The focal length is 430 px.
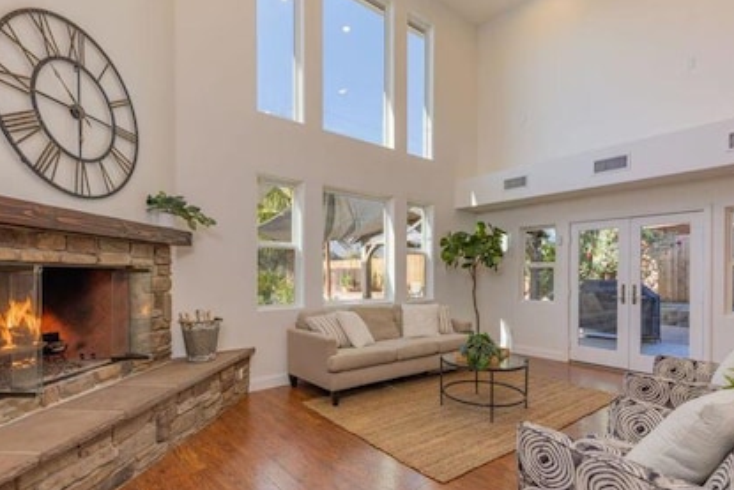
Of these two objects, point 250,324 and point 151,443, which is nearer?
point 151,443

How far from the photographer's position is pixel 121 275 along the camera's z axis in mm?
3486

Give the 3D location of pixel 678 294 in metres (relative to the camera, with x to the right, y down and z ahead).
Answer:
(3.65, 0.61, 5.08)

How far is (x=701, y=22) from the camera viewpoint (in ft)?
16.6

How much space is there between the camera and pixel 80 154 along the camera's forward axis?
3083 millimetres

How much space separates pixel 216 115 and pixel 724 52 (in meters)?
5.33

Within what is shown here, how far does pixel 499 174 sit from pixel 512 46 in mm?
2126

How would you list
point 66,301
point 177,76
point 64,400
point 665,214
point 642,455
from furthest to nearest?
point 665,214, point 177,76, point 66,301, point 64,400, point 642,455

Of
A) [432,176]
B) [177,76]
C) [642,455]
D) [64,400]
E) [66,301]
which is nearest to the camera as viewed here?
[642,455]

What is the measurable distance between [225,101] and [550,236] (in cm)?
472

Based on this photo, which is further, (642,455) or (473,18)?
(473,18)

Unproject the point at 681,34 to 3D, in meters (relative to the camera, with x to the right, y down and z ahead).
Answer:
(3.57, -2.34, 5.21)

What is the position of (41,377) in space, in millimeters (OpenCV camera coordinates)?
(-1955, 809, 2525)

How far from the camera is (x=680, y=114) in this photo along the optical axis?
5.11 meters

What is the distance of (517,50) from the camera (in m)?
6.91

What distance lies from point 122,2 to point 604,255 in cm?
583

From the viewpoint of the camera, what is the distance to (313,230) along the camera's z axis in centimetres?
512

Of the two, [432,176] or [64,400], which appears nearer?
[64,400]

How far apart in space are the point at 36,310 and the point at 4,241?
492 mm

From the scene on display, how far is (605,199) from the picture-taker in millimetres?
5761

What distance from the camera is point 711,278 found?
480 centimetres

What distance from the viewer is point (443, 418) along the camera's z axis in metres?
3.53

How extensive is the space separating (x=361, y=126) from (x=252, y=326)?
2.98 meters
